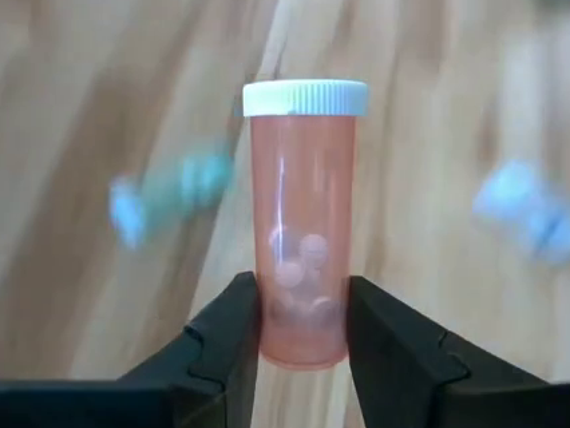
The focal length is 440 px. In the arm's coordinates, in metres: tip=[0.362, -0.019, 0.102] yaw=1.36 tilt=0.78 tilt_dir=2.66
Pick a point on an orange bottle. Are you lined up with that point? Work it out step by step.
Orange bottle: pixel (304, 232)
Spot straight below the gripper: (309, 297)
Error right in the picture ≈ -0.008 m
Error up in the picture ≈ 0.009 m
Picture right, in the arm's axes = (cos(yaw), sin(yaw)) = (cos(1.36), sin(1.36)) = (0.209, 0.978)
Picture up, in the arm's axes = (-sin(yaw), cos(yaw)) = (-0.978, 0.209)
Move = error right × picture right + error up × picture up = -0.008 × (0.209, 0.978) + 0.009 × (-0.978, 0.209) = (-0.010, -0.006) m
Goal = tip + move = (0.362, -0.019) + (-0.010, -0.006) = (0.352, -0.025) m
Distance to move = √((-0.010)² + (-0.006)²) = 0.012 m
Lined up (within 0.02 m)? 0.012 < 0.02, so yes
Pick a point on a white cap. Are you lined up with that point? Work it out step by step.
White cap: pixel (305, 98)
Spot straight below the gripper: (309, 297)
Error right in the picture ≈ -0.012 m
Error up in the picture ≈ 0.031 m
Picture right, in the arm's axes = (cos(yaw), sin(yaw)) = (cos(1.36), sin(1.36)) = (0.209, 0.978)
Picture up, in the arm's axes = (-sin(yaw), cos(yaw)) = (-0.978, 0.209)
Move = error right × picture right + error up × picture up = -0.012 × (0.209, 0.978) + 0.031 × (-0.978, 0.209) = (-0.033, -0.005) m
Goal = tip + move = (0.362, -0.019) + (-0.033, -0.005) = (0.329, -0.024) m
Distance to move = √((-0.033)² + (-0.005)²) = 0.033 m
Lined up (within 0.02 m)? 0.033 ≥ 0.02, so no
